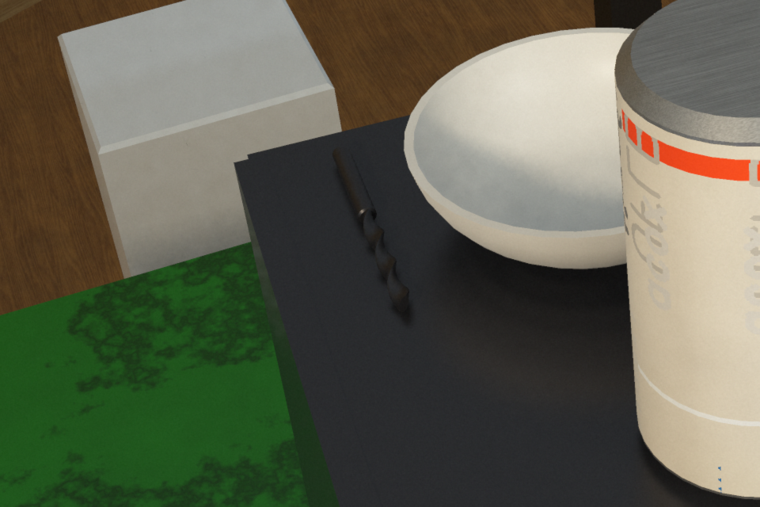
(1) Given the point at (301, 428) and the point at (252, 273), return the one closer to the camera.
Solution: the point at (301, 428)
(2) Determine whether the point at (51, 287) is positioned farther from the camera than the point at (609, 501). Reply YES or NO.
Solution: YES
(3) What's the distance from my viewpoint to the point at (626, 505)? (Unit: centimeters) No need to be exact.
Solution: 51 centimetres
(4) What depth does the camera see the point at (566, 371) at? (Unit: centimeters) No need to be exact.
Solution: 55 centimetres
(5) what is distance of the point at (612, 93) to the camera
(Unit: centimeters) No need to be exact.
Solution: 63 centimetres
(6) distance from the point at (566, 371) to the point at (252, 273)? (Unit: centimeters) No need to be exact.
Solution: 58 centimetres
